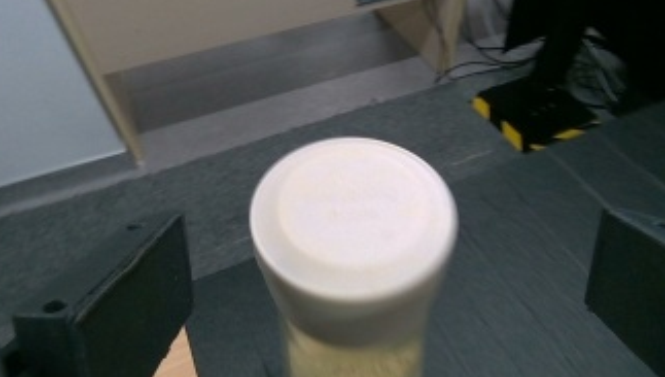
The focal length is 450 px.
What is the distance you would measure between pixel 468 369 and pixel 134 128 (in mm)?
1612

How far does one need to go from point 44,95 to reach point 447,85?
1.39 m

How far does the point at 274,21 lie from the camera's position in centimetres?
155.9

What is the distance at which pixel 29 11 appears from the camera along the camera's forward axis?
1237 mm

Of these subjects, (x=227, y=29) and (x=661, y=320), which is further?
(x=227, y=29)

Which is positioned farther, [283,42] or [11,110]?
[283,42]

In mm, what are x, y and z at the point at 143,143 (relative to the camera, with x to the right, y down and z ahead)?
(-689, -164, 1640)

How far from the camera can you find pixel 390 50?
1957mm

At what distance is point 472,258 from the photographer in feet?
1.25

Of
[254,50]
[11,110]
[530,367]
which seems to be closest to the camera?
[530,367]

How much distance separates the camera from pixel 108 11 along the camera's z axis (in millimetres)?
1311

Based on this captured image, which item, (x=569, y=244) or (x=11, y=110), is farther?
(x=11, y=110)

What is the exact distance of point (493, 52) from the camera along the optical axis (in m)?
1.87

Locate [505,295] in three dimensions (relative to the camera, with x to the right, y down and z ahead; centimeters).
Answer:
(14.1, 8.7, 35.9)

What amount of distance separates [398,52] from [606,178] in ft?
5.33

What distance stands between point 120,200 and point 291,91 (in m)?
0.76

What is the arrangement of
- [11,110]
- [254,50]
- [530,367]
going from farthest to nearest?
[254,50]
[11,110]
[530,367]

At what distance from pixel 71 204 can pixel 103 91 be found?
15.65 inches

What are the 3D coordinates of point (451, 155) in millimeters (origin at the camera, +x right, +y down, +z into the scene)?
(394, -108, 1471)

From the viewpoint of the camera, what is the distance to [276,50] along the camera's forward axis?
6.476ft

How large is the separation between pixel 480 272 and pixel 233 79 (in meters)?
1.65

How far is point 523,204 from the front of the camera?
0.42 meters

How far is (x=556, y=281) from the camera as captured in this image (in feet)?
1.20
